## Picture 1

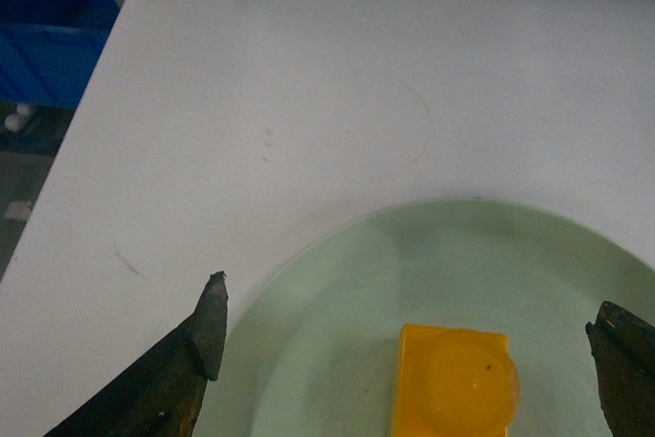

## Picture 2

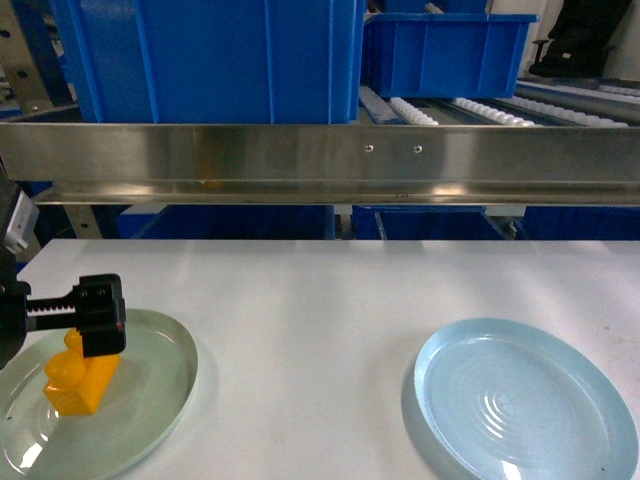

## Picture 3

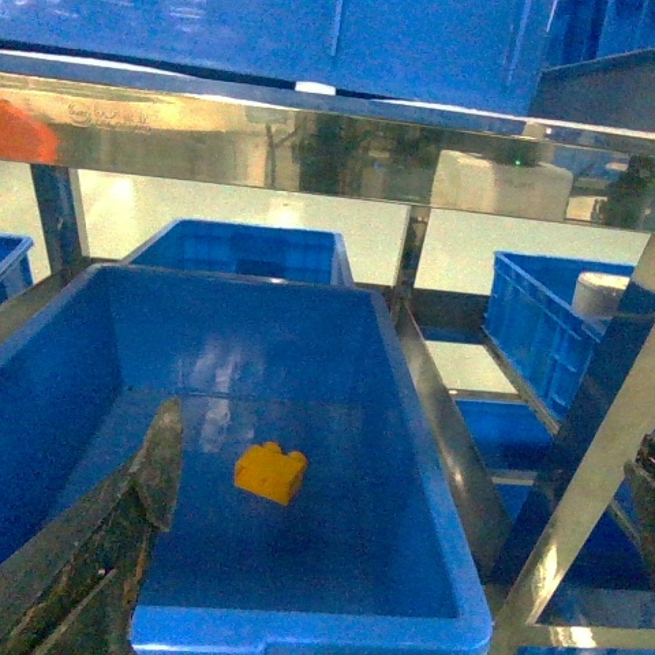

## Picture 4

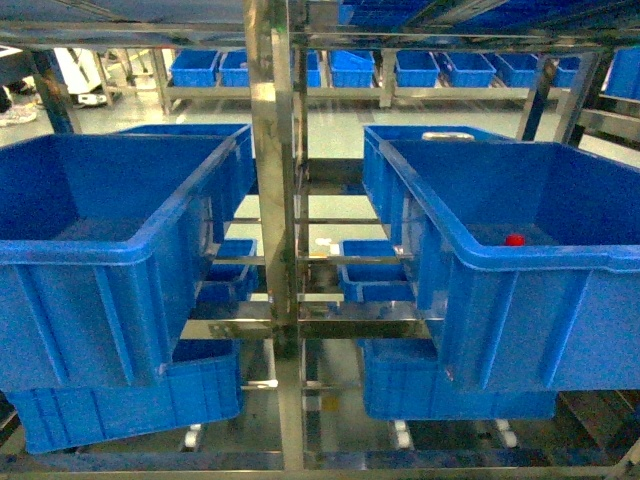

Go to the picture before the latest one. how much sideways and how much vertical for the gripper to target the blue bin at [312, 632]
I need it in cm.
Jog 2.7 cm to the left and 18.6 cm down.
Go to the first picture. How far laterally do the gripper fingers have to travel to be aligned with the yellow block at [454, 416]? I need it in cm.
Looks like 1.2 cm to the right.
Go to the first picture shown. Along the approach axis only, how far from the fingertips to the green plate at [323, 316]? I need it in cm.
That'd be 4.9 cm.
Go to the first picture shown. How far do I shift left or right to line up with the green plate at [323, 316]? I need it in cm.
2.3 cm to the left, approximately.
